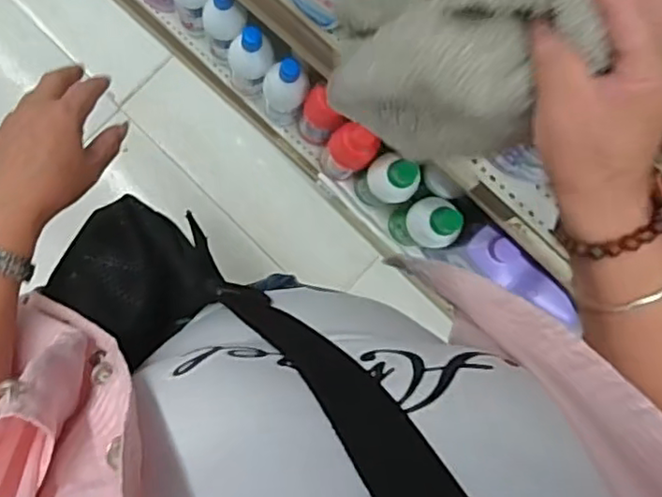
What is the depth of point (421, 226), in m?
0.92
